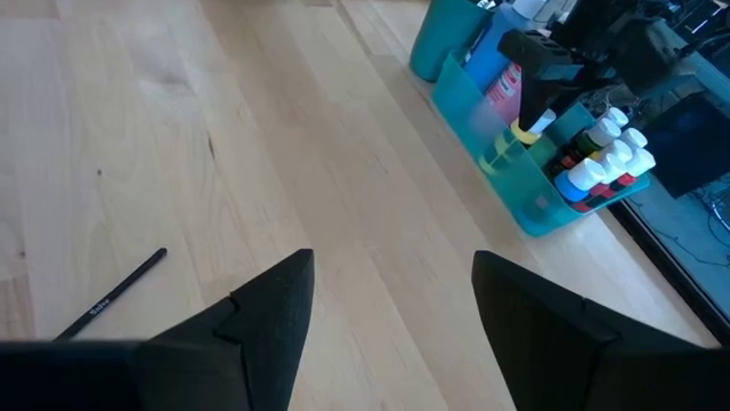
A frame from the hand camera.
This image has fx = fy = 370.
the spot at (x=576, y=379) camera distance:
6.4 centimeters
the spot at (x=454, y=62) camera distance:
45.2 centimeters
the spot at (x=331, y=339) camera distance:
28.4 centimeters
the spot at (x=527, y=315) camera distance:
7.8 centimeters
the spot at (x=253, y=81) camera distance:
40.3 centimeters
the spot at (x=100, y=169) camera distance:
29.1 centimeters
